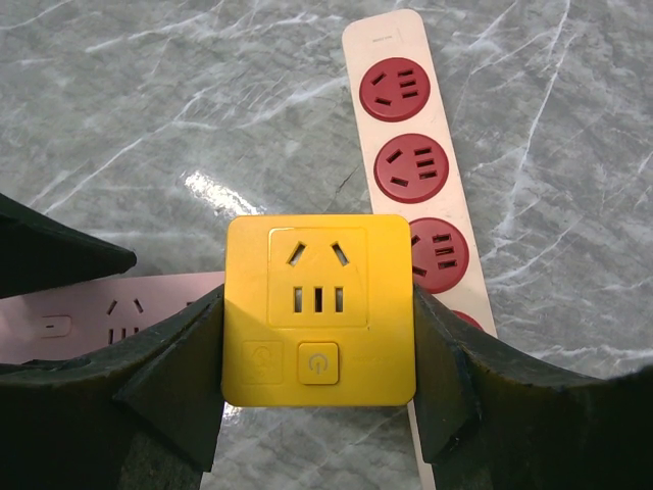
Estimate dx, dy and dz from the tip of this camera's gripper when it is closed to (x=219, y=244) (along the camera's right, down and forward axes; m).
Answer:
(-0.060, -0.017, 0.082)

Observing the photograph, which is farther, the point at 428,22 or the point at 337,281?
the point at 428,22

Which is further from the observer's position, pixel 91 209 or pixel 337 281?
pixel 91 209

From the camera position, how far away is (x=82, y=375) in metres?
0.066

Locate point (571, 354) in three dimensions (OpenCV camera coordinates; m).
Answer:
(0.125, 0.059, 0.209)

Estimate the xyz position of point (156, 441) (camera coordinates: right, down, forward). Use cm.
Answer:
(-3.7, 4.2, 8.3)

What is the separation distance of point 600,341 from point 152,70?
1.014 feet

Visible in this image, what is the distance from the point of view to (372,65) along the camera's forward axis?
0.215 meters

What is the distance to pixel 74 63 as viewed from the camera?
26.1 cm

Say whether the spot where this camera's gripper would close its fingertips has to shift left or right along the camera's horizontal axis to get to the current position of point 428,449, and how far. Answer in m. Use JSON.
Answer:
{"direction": "right", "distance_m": 0.031}

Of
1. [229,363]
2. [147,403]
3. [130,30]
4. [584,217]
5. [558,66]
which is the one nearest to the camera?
[147,403]

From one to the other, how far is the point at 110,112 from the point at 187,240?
0.332 ft

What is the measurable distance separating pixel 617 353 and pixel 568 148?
116mm

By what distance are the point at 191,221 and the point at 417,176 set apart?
0.132 meters

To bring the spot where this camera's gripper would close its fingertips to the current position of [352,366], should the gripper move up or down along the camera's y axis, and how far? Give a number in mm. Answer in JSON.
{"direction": "down", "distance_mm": 19}

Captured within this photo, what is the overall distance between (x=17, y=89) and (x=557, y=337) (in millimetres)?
362

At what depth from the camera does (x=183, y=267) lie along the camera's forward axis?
229 millimetres

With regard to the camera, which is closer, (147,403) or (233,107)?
(147,403)

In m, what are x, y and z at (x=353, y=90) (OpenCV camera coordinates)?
(0.010, -0.083, 0.217)

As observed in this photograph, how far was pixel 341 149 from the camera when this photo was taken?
239 millimetres

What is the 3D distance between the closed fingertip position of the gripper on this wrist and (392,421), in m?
0.100

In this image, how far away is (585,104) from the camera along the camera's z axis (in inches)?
9.35

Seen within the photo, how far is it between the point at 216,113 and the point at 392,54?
11.1cm

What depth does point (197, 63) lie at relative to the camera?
0.842ft

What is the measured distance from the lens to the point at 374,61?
21.6 cm

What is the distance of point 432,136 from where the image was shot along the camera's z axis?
204 millimetres

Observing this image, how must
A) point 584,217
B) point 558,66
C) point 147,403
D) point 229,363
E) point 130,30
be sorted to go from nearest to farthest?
1. point 147,403
2. point 229,363
3. point 584,217
4. point 558,66
5. point 130,30
